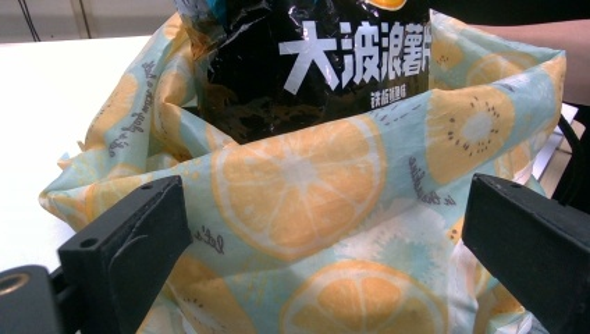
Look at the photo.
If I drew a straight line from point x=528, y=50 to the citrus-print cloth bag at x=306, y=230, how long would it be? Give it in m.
I get 0.173m.
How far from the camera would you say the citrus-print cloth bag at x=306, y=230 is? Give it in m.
Depth: 0.085m.
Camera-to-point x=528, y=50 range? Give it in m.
Roughly 0.168m from the viewpoint.
